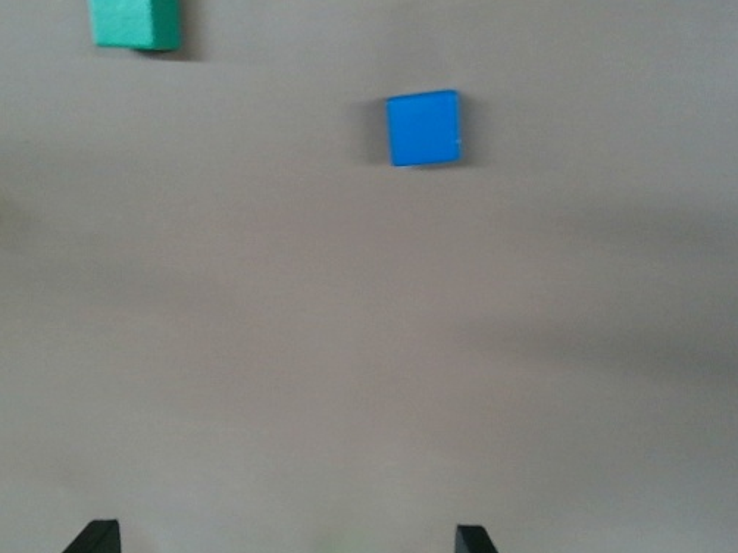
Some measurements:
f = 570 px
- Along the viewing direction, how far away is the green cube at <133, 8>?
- 42 centimeters
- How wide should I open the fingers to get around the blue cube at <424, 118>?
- 5 centimeters
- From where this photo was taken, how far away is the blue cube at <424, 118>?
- 42 centimeters
